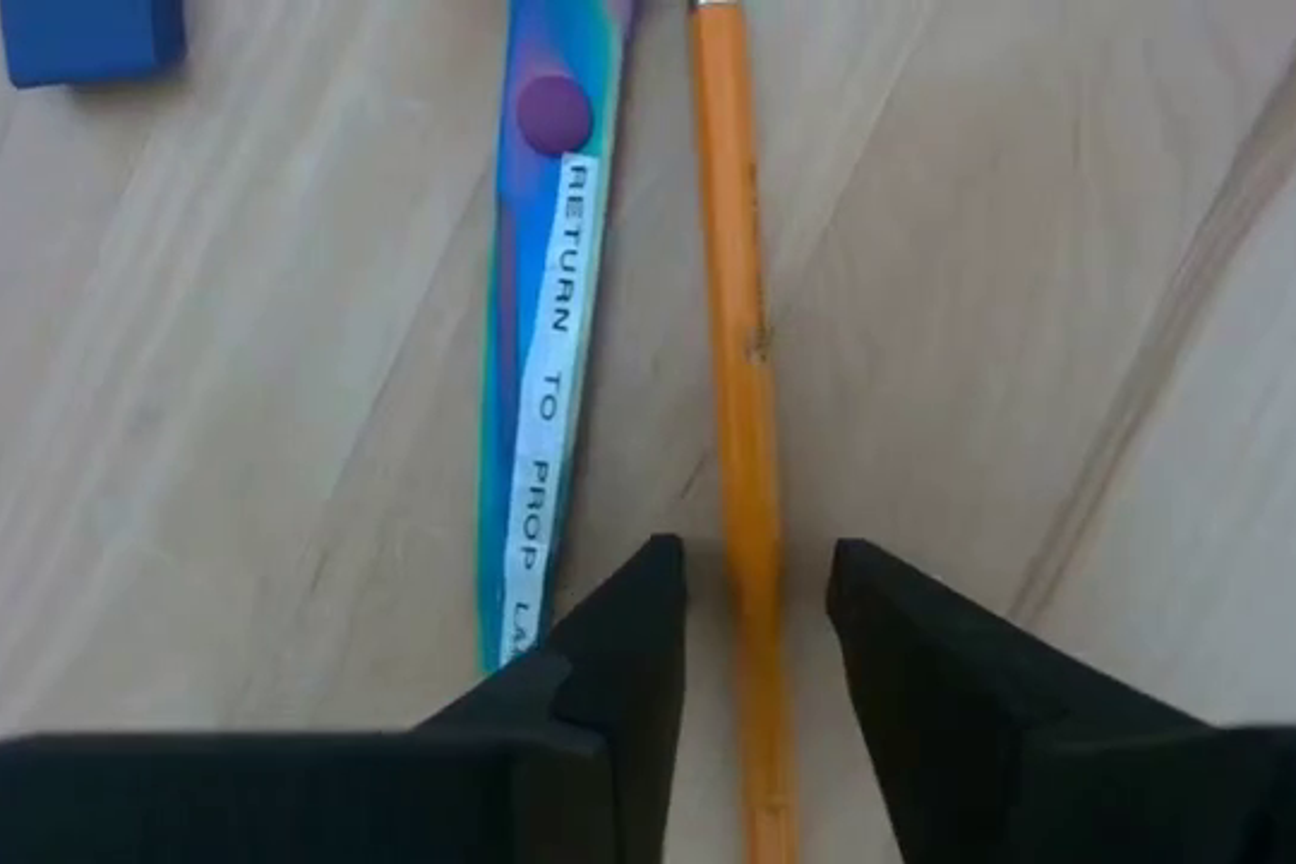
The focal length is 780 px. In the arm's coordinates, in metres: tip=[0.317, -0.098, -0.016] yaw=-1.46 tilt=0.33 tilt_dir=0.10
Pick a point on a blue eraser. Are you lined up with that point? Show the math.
Blue eraser: at (78, 39)
Where the gripper would land: (766, 574)
Gap right in the image ≈ -0.091 m
Gap up in the image ≈ 0.072 m
Image right, in the arm's axes = (cos(yaw), sin(yaw)) = (cos(-1.46), sin(-1.46)) = (0.111, -0.994)
Image up, in the arm's axes = (-sin(yaw), cos(yaw)) = (0.994, 0.111)
Move = gap right × image right + gap up × image up = -0.091 × (0.111, -0.994) + 0.072 × (0.994, 0.111) = (0.061, 0.098) m
New position = tip + move = (0.317, -0.098) + (0.061, 0.098) = (0.378, 0.000) m
Length of the move = √(0.061² + 0.098²) = 0.115 m
Lined up (within 0.02 m)? 0.115 ≥ 0.02, so no
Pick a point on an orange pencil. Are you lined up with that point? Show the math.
Orange pencil: at (723, 94)
Where the gripper would land: (766, 574)
Gap right in the image ≈ -0.006 m
Gap up in the image ≈ 0.064 m
Image right, in the arm's axes = (cos(yaw), sin(yaw)) = (cos(-1.46), sin(-1.46)) = (0.111, -0.994)
Image up, in the arm's axes = (-sin(yaw), cos(yaw)) = (0.994, 0.111)
Move = gap right × image right + gap up × image up = -0.006 × (0.111, -0.994) + 0.064 × (0.994, 0.111) = (0.063, 0.013) m
New position = tip + move = (0.317, -0.098) + (0.063, 0.013) = (0.380, -0.085) m
Length of the move = √(0.063² + 0.013²) = 0.064 m
Lined up (within 0.02 m)? 0.064 ≥ 0.02, so no
